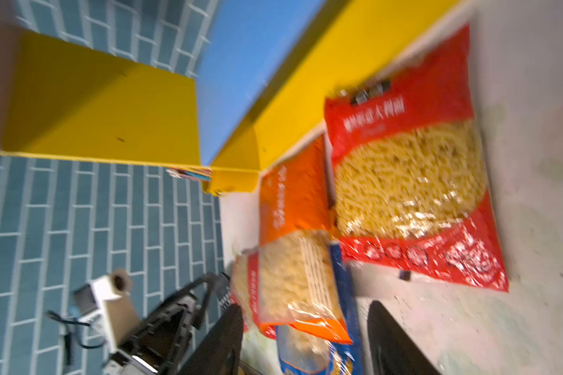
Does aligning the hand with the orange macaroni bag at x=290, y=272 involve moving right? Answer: No.
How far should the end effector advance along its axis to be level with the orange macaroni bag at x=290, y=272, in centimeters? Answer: ~17.2 centimeters.
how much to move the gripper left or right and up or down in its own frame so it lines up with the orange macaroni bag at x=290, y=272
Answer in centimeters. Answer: 1.2 centimeters left, 16.2 centimeters down.
